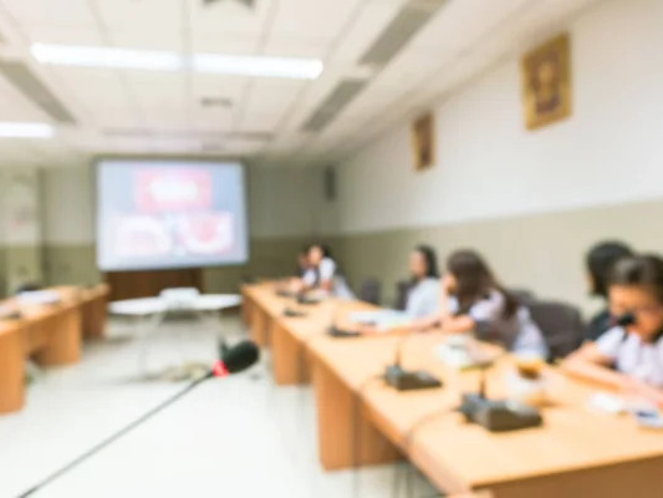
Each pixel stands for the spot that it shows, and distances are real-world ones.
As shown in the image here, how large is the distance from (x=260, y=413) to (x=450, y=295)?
1502 mm

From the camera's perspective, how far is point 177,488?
97.6 inches

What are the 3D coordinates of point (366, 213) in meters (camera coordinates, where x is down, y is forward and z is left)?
(-0.50, 7.43, -0.49)

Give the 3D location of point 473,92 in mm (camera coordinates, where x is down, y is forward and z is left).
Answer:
(-1340, 4511, -1217)

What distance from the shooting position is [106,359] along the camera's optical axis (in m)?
5.47

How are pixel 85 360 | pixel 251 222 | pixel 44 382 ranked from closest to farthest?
1. pixel 44 382
2. pixel 85 360
3. pixel 251 222

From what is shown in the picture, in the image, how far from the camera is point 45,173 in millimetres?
8145

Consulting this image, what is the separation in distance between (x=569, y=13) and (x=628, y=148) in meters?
0.95

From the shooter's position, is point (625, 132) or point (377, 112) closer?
point (625, 132)

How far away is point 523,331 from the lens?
2748mm

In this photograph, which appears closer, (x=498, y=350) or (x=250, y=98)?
(x=498, y=350)

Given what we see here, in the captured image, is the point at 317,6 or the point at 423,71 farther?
the point at 423,71

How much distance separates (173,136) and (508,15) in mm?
4346

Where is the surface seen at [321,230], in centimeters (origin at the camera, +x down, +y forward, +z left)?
(-31, 904, 17)

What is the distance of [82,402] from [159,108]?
9.17 ft

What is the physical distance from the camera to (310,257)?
6.26 metres

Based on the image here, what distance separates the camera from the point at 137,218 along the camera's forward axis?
714 cm

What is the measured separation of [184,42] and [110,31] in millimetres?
463

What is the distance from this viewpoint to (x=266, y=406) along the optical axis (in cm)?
371

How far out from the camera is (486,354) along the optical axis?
6.88ft

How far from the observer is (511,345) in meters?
2.73

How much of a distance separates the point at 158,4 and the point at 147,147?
4.45 m

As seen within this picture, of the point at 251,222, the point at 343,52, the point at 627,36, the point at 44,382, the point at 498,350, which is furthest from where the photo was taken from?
the point at 251,222
